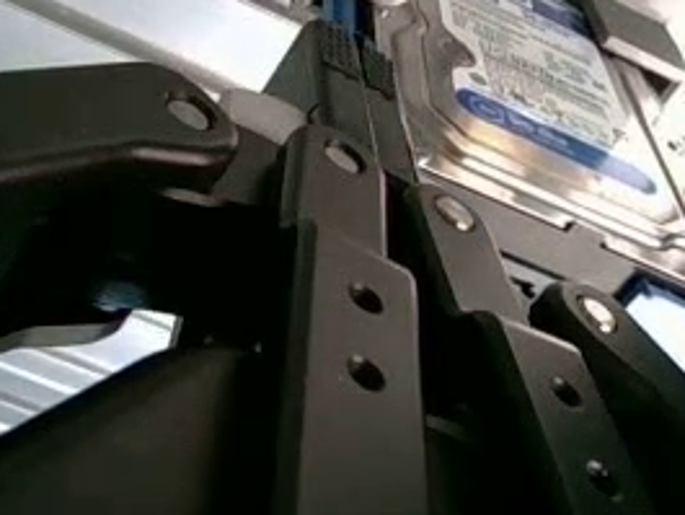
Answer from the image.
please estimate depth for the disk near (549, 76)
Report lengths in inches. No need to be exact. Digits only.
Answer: 11
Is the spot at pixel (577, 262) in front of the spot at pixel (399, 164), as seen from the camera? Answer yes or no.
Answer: no
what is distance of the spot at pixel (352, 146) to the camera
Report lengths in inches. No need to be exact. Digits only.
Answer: 5
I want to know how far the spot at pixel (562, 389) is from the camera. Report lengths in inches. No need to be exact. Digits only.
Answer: 4
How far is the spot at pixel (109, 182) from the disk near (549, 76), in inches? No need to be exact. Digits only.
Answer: 8
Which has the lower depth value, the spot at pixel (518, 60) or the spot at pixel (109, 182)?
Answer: spot at pixel (109, 182)
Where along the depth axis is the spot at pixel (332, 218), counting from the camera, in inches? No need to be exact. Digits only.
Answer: 4
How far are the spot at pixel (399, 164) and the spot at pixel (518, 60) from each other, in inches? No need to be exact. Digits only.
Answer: 6
